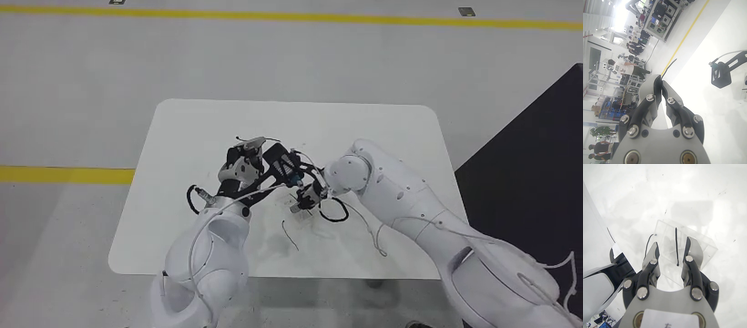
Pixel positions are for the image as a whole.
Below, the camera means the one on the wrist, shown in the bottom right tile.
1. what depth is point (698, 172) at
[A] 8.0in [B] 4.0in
B
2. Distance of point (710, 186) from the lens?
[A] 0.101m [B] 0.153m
A
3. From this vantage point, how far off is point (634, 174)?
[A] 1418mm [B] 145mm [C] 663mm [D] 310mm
B
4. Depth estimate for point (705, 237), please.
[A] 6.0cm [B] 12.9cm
B
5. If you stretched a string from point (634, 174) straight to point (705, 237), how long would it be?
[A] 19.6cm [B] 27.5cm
A
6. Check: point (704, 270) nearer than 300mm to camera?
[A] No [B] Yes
B
